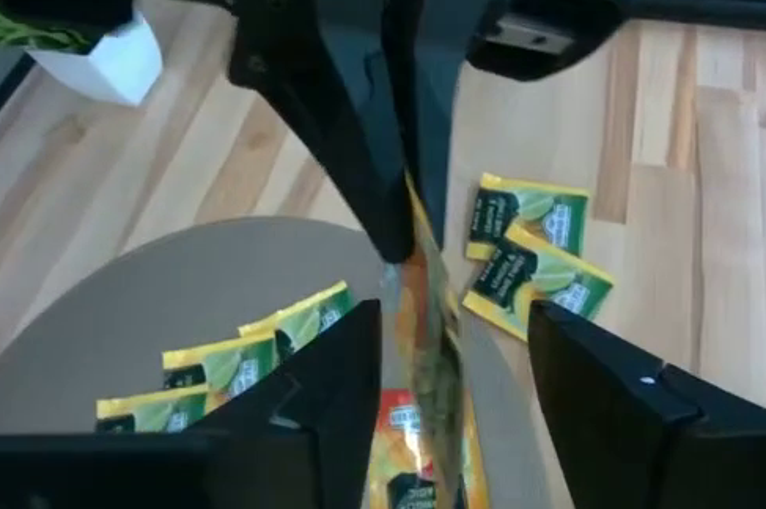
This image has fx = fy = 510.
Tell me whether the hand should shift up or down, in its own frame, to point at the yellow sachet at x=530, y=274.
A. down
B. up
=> A
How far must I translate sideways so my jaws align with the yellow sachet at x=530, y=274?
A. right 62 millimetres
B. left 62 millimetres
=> A
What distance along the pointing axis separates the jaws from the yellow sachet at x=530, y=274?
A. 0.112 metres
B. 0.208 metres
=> B
